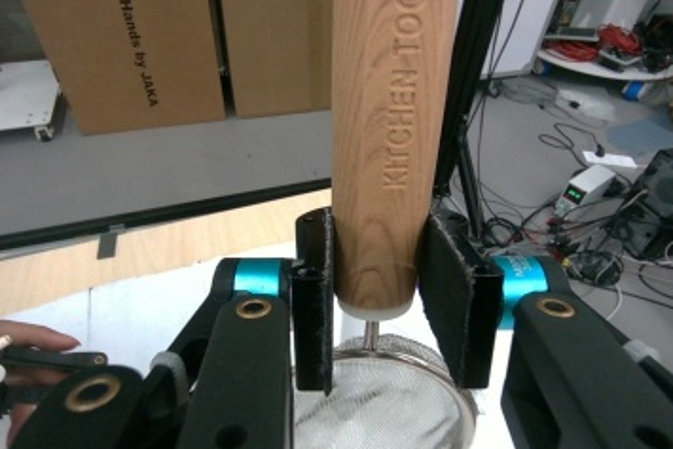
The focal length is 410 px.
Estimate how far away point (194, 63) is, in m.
1.68
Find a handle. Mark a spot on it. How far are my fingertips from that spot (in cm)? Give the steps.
Where the fingertips would meet: pixel (367, 250), depth ≈ 11.2 cm
Handle: pixel (393, 33), depth ≈ 7.9 cm
Ahead = object depth − fingertip depth = 7.9 − 11.2 = -3.3 cm
Right of the fingertips ≈ 0.2 cm
Down from the fingertips ≈ -4.4 cm
Straight-line distance = √(ahead² + right² + down²) = √((-3.3)² + 0.2² + (-4.4)²) = 5.5 cm
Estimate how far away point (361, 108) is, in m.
0.09
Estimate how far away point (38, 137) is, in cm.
169.5
